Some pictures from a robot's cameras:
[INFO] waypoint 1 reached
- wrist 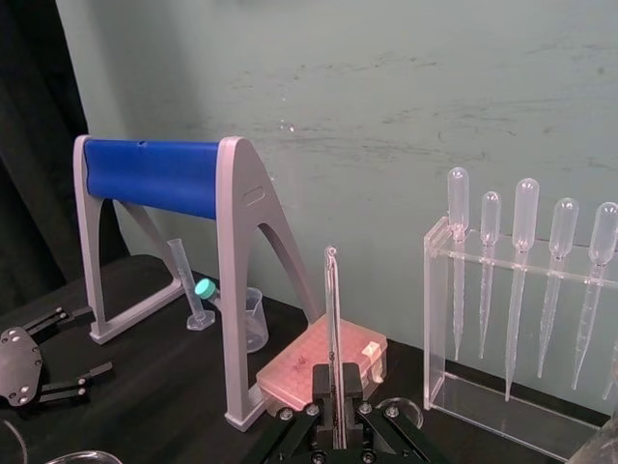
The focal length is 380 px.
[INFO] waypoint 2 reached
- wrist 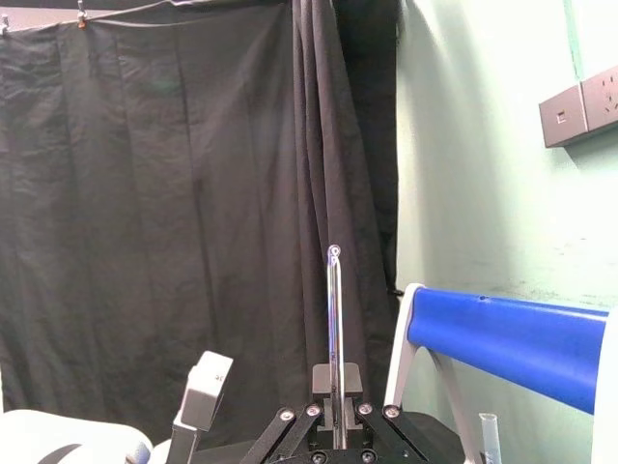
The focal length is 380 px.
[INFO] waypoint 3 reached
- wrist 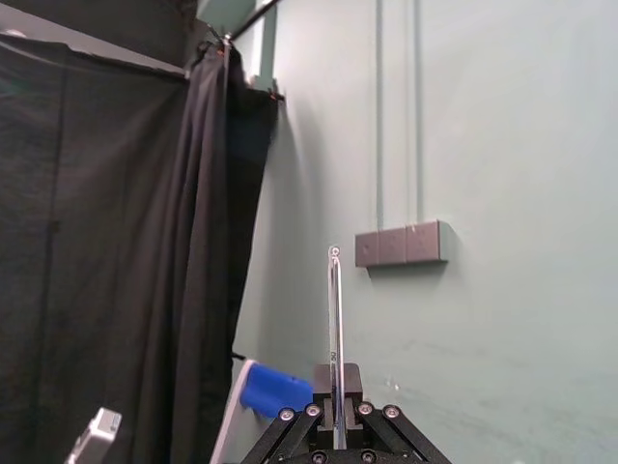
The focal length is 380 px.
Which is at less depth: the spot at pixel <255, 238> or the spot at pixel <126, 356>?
the spot at pixel <126, 356>
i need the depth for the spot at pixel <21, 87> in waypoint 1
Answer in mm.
720 millimeters
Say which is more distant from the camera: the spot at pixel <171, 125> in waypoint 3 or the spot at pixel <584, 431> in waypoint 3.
the spot at pixel <171, 125> in waypoint 3
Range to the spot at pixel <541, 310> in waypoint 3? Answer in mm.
664 millimeters
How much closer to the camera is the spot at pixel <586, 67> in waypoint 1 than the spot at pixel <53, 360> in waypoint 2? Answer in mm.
699 millimeters
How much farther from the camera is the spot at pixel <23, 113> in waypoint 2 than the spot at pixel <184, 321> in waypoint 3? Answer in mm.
176 millimeters
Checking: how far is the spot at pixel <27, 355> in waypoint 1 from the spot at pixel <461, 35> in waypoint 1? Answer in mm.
626 millimeters
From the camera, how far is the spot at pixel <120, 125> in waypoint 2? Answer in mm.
1187 millimeters
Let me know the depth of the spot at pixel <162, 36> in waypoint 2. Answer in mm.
1207 millimeters
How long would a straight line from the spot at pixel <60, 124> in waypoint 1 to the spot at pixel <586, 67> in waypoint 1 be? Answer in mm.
919 millimeters
